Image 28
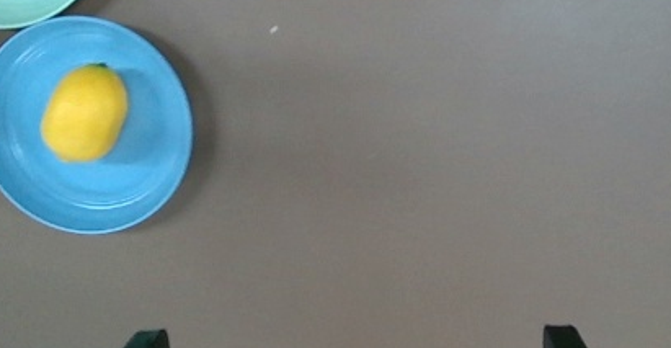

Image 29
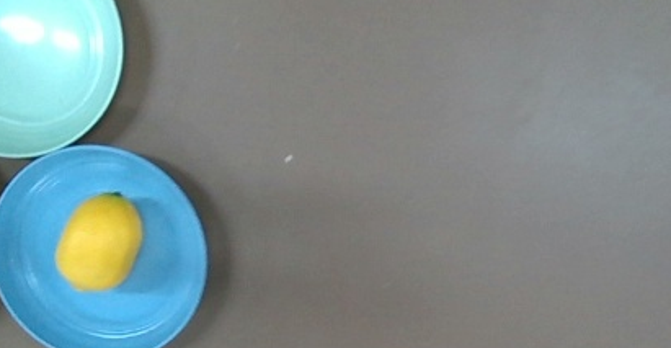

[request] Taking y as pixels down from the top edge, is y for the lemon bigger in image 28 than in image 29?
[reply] no
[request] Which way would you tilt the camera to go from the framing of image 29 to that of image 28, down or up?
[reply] down
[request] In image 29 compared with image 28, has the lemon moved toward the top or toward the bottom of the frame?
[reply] toward the bottom
